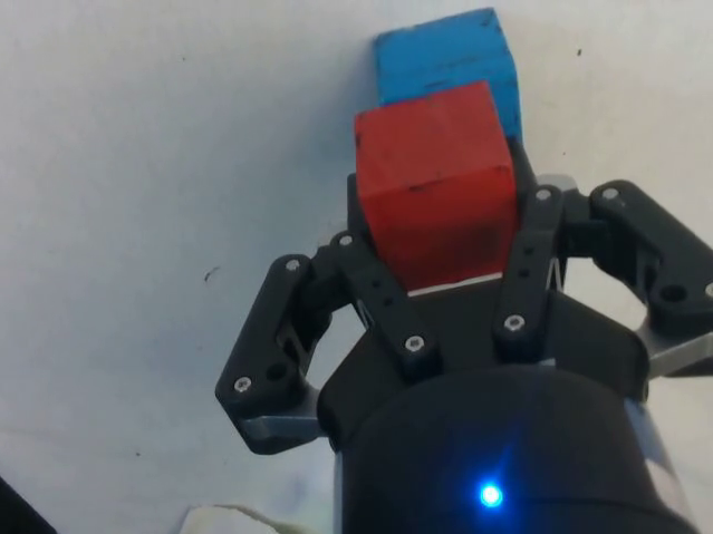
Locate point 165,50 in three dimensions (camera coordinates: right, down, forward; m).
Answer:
(-0.080, -0.090, 0.287)

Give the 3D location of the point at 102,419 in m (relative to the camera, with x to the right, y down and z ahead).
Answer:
(-0.180, 0.109, 0.483)

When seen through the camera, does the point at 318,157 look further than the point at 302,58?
Yes

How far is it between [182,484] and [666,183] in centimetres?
42.3

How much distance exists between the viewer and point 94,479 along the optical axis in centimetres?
54.4

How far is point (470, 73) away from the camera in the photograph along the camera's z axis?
0.800ft

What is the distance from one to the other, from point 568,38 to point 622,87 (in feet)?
0.120

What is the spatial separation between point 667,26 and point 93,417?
42.5cm

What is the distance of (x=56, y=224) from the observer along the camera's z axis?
35.5 centimetres

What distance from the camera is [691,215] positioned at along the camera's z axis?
13.94 inches

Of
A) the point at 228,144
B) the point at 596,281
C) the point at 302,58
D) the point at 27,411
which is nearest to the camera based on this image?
the point at 302,58

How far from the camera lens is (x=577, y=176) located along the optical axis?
33.5 cm

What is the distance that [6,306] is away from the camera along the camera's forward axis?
39.8 cm

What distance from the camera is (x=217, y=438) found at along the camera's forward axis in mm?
503

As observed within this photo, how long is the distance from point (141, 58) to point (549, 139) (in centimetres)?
18.6

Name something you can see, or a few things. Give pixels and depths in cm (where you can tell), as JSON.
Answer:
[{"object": "blue cube", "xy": [450, 61], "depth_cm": 25.1}, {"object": "red cube", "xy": [436, 185]}]

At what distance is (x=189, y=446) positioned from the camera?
1.675ft

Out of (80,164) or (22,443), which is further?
(22,443)
